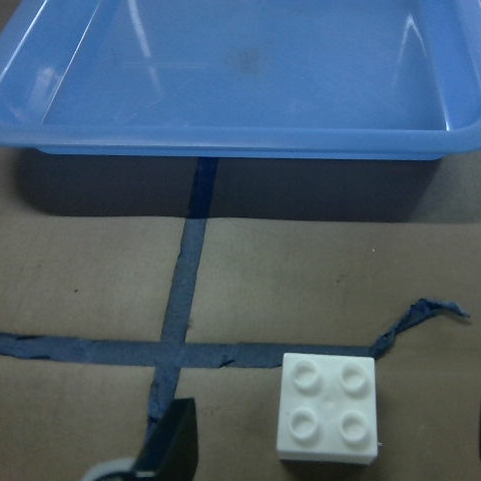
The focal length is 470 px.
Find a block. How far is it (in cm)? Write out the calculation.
Pixel: (327, 423)
Edge pixels: (326, 460), (332, 356)
Span in the image = √((332 - 326)² + (460 - 356)²) = 104 px
Physical span ≈ 3.3 cm
Distance from the camera = focal length · physical span / span in the image = 470 · 3.3 / 104 = 14.9 cm
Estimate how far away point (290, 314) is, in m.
0.19
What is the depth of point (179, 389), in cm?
17.6
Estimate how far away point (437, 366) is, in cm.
18.0
